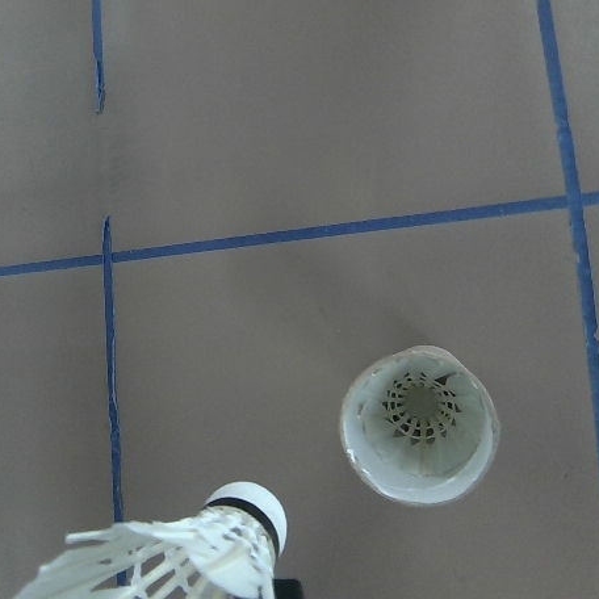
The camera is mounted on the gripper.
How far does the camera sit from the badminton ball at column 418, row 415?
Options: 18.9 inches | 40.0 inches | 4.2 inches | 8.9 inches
18.9 inches
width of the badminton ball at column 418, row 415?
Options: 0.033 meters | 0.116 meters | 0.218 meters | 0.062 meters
0.116 meters
